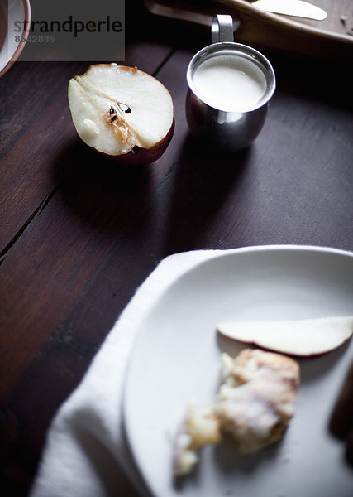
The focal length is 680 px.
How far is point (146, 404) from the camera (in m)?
0.376
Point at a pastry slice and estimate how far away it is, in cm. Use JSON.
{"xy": [257, 398], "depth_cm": 36.7}
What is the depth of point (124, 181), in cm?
46.5
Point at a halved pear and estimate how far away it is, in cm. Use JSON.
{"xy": [121, 113], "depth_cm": 44.7}
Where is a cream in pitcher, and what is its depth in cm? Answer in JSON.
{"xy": [228, 90], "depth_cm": 44.6}
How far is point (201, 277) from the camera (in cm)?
40.9
